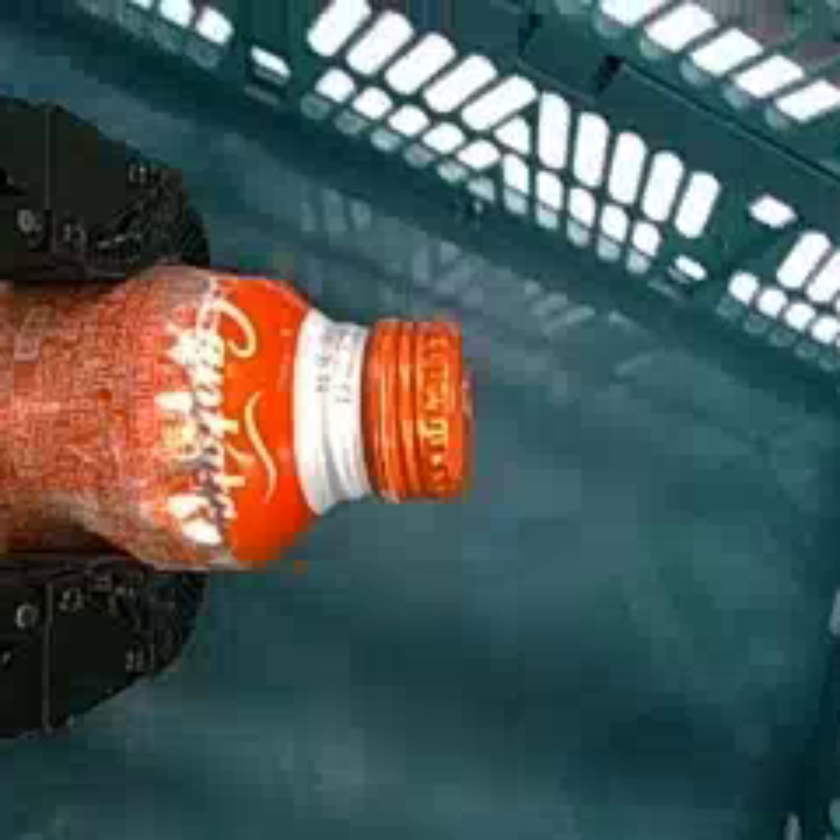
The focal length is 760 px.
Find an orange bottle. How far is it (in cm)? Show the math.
Location: (243, 421)
Edges: (155, 267), (155, 565)
Size in the image = 565 - 267 = 298 px
Real size ≈ 5.7 cm
Depth = focal length × real size / size in the image = 760 × 5.7 / 298 = 14.5 cm
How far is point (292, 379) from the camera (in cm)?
14.3
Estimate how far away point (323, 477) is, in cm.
14.7
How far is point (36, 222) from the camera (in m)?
0.123
